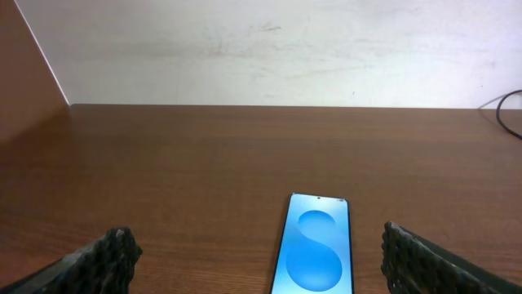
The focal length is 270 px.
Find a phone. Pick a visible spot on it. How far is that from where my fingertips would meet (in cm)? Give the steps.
Where the fingertips would meet: pixel (258, 241), depth: about 9.5 cm
Phone: pixel (314, 270), depth: about 25.4 cm
Ahead = object depth - fingertip depth = 25.4 - 9.5 = 15.9 cm
Right of the fingertips: about 5.2 cm
Down from the fingertips: about 8.5 cm
Distance = sqrt(ahead^2 + right^2 + down^2) = sqrt(15.9^2 + 5.2^2 + 8.5^2) = 18.8 cm
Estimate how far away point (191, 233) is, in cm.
30.6
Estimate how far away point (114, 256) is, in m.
0.083
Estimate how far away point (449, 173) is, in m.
0.388
